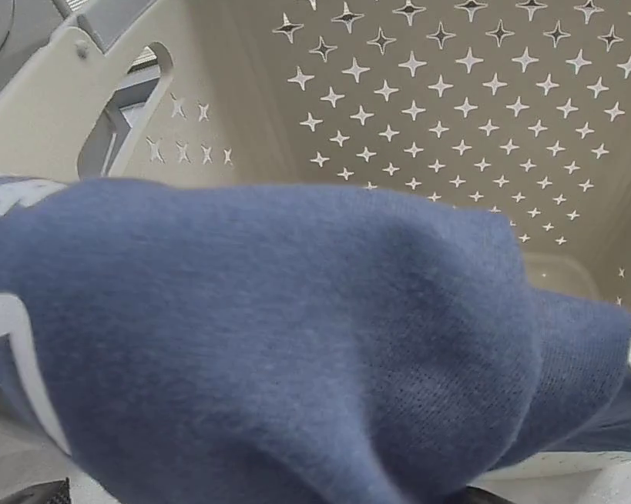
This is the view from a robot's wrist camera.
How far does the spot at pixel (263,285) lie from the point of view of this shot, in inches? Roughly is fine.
2 in
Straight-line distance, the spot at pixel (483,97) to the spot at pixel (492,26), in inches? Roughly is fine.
2 in
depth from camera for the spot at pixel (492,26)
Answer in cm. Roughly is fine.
24 cm
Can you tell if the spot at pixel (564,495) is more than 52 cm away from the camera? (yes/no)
No
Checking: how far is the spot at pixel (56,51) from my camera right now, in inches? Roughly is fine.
5 in
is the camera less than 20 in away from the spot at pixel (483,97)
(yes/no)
Yes
